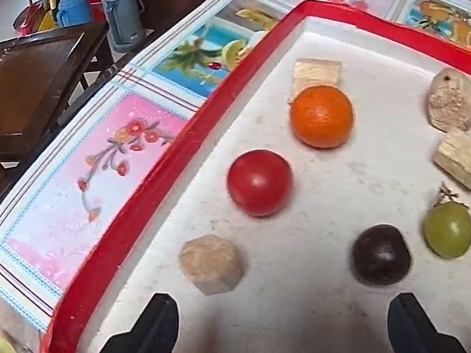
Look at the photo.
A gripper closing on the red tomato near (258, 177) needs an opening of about 3.0 cm.
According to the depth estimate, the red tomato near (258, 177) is 16.3 cm from the camera.
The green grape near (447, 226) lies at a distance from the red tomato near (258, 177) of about 9.1 cm.
